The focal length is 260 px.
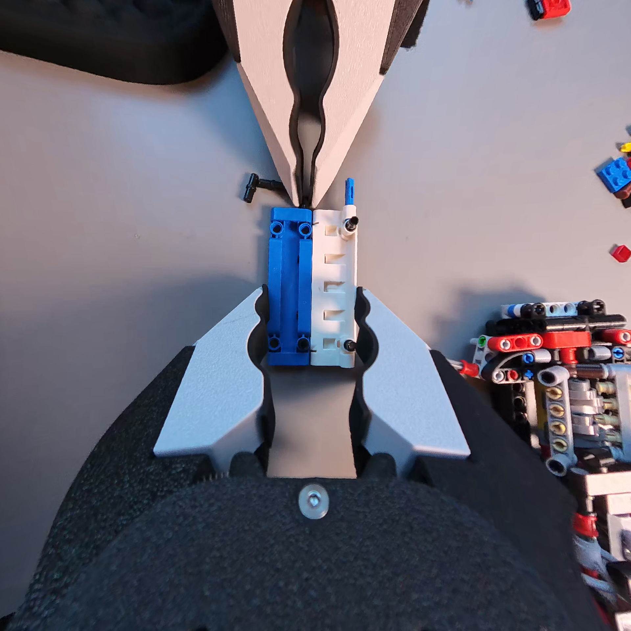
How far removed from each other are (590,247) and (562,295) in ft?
0.12

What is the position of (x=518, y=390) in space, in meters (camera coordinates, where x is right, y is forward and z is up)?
(0.108, 0.141, -0.040)

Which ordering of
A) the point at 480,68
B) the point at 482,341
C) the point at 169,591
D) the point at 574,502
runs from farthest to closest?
the point at 480,68, the point at 482,341, the point at 574,502, the point at 169,591

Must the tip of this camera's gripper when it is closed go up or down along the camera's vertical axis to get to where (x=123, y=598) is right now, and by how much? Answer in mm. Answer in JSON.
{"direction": "down", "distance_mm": 56}

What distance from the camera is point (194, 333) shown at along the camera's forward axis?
0.496ft

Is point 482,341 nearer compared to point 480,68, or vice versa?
point 482,341

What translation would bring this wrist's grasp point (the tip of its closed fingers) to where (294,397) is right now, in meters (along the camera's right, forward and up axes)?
(-0.012, 0.000, -0.062)

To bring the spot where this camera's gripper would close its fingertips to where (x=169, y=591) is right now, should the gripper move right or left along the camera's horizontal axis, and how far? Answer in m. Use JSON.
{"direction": "left", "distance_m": 0.022}

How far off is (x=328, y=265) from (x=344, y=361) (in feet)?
0.18

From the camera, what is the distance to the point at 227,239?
6.09 inches

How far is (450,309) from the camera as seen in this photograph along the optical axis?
6.31 inches

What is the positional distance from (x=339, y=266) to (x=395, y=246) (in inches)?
1.50

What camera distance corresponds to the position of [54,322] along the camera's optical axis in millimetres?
147

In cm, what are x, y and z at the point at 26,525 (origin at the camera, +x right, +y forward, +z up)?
(-15.4, 14.1, -11.2)

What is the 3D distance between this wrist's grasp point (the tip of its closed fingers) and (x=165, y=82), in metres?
0.15

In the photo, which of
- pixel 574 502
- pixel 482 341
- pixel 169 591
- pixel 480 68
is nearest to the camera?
pixel 169 591

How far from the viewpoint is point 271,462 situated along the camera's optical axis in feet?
0.49

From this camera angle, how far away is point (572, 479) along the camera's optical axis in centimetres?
11.0

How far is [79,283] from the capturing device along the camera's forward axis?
149 millimetres

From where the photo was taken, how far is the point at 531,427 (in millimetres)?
145

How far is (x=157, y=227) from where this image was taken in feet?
0.50

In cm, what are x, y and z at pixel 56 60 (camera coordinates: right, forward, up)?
(-14.7, 15.0, 14.4)

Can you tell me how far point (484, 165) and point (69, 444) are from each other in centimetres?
29.2

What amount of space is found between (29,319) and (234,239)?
0.396ft

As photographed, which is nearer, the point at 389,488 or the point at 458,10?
the point at 389,488

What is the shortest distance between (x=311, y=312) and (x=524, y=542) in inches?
4.62

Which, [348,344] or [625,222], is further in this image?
[625,222]
